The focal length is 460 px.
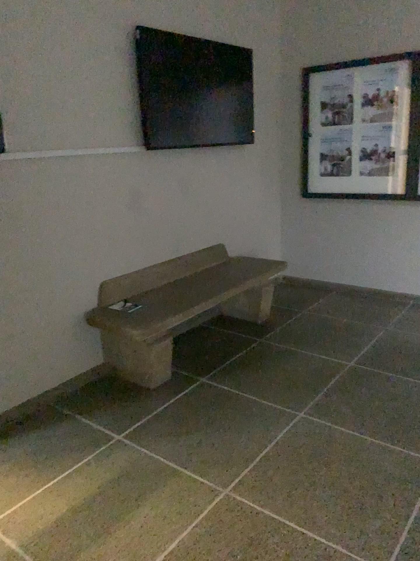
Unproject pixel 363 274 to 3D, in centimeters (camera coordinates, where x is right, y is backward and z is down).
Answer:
(142, -428, 0)

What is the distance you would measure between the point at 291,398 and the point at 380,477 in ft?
2.38

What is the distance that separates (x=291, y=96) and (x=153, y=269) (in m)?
2.21

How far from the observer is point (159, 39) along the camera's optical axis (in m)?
3.02

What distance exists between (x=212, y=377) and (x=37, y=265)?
126cm

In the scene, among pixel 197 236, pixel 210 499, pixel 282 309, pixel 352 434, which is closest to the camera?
pixel 210 499

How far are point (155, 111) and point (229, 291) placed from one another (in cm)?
130

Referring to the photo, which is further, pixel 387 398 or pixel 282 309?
pixel 282 309

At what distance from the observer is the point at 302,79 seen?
4.20m

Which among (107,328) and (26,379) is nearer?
(26,379)

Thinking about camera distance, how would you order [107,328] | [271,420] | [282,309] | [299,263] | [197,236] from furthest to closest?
[299,263], [282,309], [197,236], [107,328], [271,420]

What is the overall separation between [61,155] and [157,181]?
0.79m

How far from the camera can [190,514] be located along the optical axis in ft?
6.09

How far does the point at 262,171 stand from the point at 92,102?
1.91m

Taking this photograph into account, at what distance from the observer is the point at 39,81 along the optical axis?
2.45m

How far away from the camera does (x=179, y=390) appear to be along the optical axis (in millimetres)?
2818

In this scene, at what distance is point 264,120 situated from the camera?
4191 millimetres

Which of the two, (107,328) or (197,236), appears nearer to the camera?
(107,328)

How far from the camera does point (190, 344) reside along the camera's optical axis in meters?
3.42

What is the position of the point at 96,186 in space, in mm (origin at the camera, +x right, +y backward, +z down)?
(-691, -2846, -538)

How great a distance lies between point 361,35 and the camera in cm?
379

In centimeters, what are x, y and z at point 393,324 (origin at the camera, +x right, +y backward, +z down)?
(141, -356, 38)

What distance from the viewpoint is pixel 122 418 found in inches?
99.9
